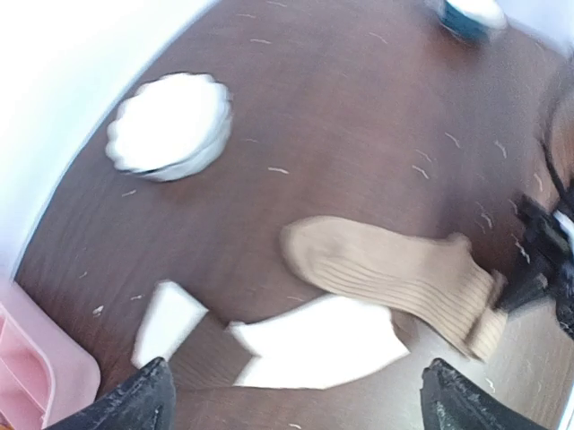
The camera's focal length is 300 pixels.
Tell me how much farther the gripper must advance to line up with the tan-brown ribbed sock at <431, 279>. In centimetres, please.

15.8

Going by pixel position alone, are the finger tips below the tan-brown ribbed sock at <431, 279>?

yes

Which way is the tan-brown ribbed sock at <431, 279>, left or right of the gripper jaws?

right

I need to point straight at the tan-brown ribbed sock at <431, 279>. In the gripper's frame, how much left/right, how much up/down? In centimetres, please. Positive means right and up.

[12.8, -7.1]

